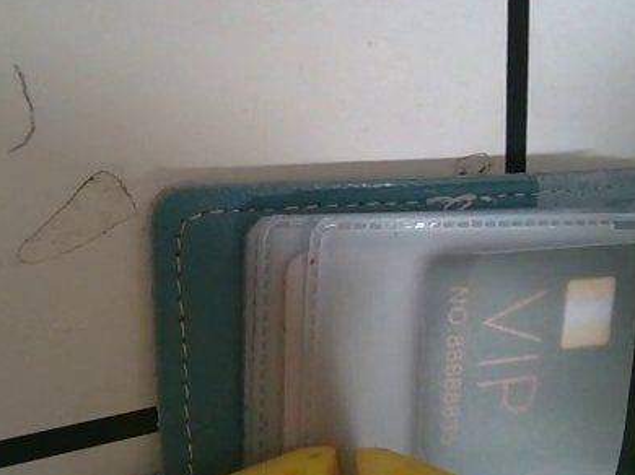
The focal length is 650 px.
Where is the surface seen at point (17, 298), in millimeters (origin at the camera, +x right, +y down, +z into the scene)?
(-37, 8, 81)

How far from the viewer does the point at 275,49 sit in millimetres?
85

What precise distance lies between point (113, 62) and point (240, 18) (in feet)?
0.06

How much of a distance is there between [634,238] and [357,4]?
0.05 metres

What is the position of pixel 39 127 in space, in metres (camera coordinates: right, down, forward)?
(-0.033, -0.013, 0.077)

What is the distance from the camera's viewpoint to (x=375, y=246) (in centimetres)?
8.7

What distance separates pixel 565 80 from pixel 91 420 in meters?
0.09

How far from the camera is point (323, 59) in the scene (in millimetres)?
87

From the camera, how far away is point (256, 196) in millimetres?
87

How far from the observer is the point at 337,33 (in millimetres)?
87

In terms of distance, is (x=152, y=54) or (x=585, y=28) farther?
(x=585, y=28)

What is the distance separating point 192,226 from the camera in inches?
3.31

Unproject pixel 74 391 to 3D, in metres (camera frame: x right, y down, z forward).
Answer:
(-0.032, 0.020, 0.085)

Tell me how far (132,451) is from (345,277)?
39 mm

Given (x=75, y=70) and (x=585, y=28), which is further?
(x=585, y=28)

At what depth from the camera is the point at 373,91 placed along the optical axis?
3.57 inches

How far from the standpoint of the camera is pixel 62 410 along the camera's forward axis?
86mm

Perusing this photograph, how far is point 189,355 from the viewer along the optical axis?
3.43 inches

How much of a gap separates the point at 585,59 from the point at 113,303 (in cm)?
8.1

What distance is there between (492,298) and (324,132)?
0.03 m
